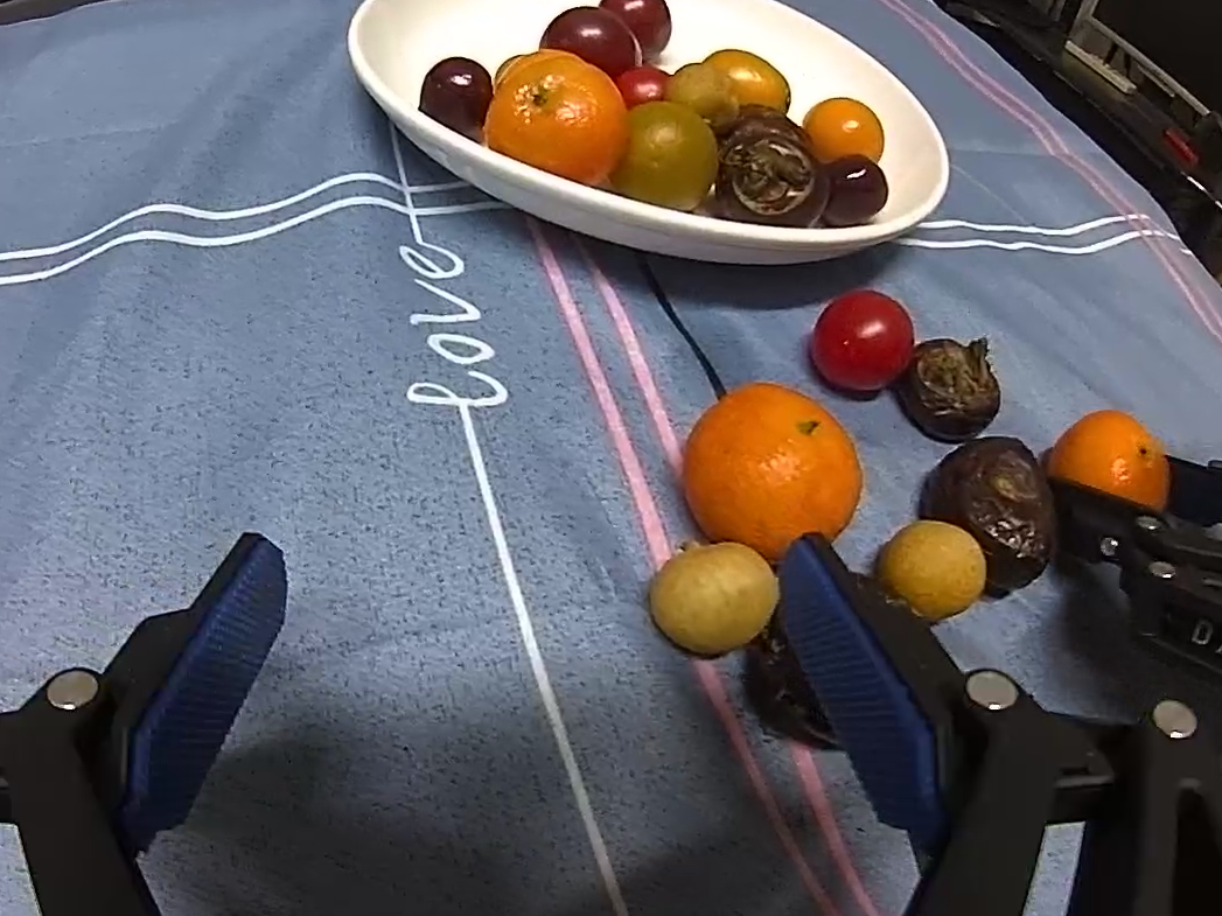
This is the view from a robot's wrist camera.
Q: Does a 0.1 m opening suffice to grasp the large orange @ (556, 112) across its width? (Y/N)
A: Y.
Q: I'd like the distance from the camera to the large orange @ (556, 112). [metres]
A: ~0.196 m.
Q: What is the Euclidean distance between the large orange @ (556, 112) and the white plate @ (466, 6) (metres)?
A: ~0.165 m.
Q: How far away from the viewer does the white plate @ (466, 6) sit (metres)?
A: ~0.320 m.
